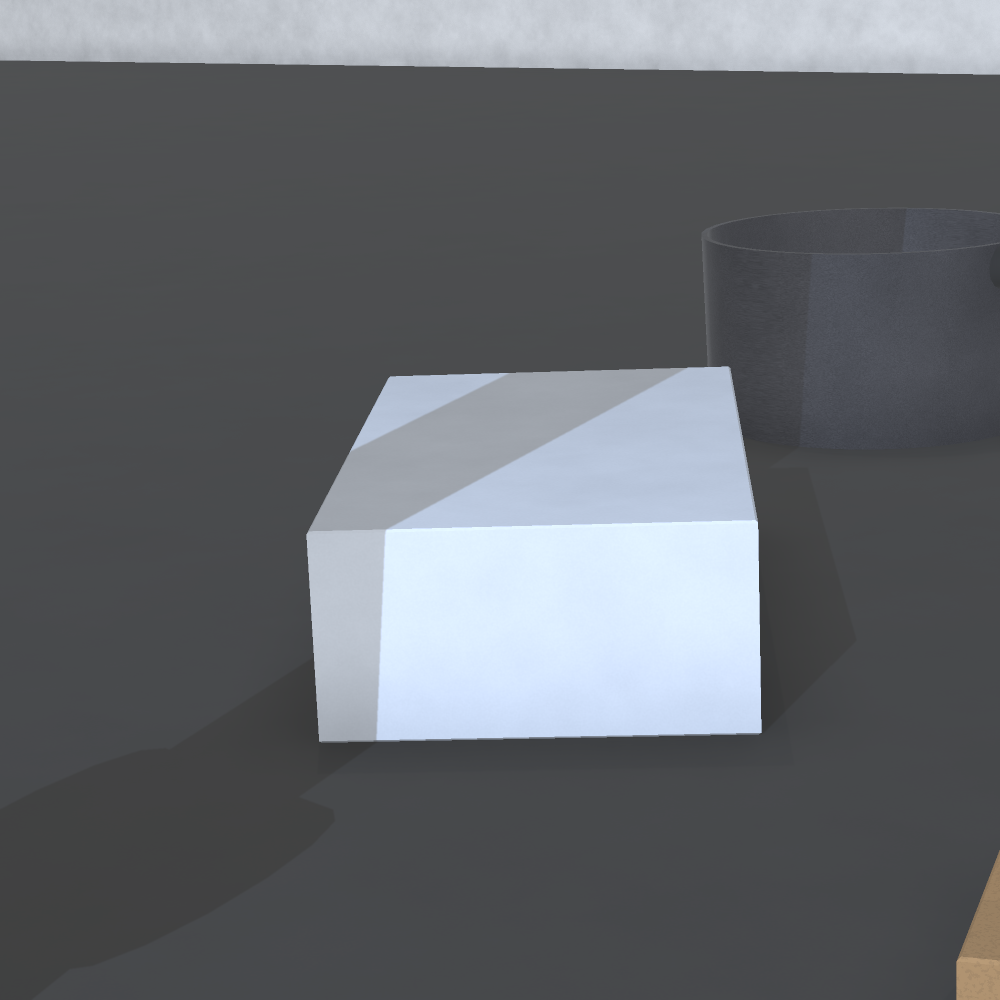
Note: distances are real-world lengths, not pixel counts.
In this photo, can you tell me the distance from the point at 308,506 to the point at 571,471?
28.8cm

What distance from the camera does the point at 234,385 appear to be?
1397 mm

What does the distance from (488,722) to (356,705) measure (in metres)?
0.043

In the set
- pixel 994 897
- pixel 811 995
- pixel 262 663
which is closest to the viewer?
pixel 994 897

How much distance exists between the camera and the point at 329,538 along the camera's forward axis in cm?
77.7

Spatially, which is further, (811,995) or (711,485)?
(711,485)

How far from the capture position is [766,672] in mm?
847

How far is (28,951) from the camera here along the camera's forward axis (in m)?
0.644

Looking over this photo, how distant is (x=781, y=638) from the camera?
0.885m

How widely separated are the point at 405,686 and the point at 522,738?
0.042m

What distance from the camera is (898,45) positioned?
3.446 m

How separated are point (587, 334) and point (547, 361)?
0.089 metres

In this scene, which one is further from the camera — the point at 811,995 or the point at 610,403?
the point at 610,403

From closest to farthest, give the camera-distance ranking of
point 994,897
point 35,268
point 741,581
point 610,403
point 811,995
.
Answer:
point 994,897
point 811,995
point 741,581
point 610,403
point 35,268

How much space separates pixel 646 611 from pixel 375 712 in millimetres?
94

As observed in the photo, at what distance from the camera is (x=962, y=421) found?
46.30 inches

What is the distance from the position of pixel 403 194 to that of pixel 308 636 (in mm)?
1401

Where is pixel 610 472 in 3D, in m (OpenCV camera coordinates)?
(0.038, -0.009, 0.840)

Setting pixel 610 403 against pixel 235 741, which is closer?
pixel 235 741

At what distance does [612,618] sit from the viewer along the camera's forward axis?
0.778m

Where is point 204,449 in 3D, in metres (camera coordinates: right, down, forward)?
(-0.150, -0.026, 1.234)

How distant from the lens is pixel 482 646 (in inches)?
30.83

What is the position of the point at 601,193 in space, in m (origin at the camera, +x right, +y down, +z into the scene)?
(0.092, -0.279, 2.216)
